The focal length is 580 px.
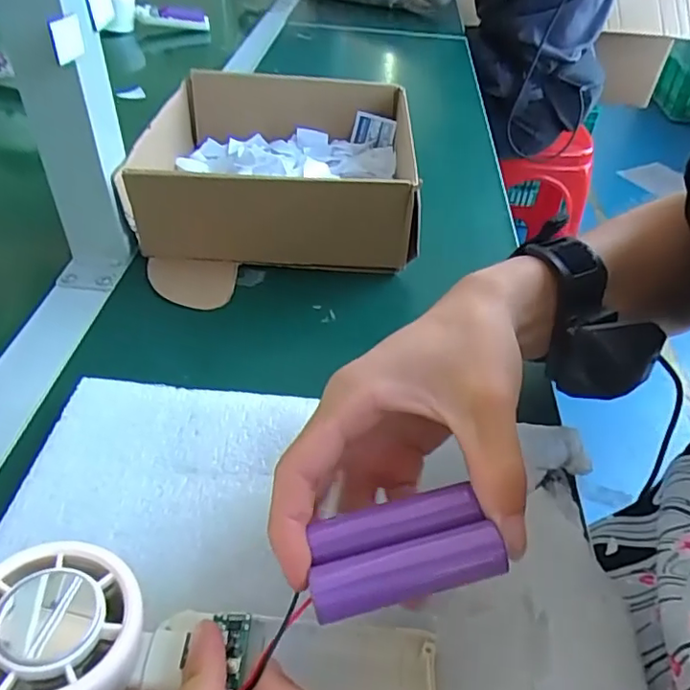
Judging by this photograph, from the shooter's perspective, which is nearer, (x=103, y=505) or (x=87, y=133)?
(x=103, y=505)

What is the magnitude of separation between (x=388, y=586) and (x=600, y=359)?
0.472 feet

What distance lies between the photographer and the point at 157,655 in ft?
0.663

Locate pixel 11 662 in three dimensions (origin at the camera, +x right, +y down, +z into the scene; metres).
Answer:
(-0.100, 0.095, 0.173)

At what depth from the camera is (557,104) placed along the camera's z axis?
123.4 centimetres

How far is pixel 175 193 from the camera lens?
1.294ft

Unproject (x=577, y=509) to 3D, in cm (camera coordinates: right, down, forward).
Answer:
(11.5, 8.1, 28.7)

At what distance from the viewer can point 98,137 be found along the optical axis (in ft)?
1.220

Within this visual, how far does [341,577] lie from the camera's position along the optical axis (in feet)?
0.635

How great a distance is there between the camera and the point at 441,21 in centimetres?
101.8

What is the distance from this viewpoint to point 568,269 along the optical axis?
0.281m

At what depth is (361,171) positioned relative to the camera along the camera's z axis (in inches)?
19.90

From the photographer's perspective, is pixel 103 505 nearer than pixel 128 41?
Yes

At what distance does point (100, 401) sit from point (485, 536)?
223mm

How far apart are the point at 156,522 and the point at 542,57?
3.943 ft

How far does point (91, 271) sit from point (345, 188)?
193 millimetres

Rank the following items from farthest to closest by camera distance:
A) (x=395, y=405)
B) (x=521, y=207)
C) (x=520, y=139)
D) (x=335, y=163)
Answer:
(x=521, y=207) → (x=520, y=139) → (x=335, y=163) → (x=395, y=405)

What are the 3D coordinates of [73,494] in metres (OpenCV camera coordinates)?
(-0.130, 0.072, 0.277)

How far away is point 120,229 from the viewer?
1.374 ft

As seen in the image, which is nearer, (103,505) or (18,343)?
(103,505)

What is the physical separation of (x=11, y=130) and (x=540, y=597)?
395 mm

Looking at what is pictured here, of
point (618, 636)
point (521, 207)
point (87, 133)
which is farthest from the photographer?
point (521, 207)

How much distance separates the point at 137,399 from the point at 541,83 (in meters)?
1.160
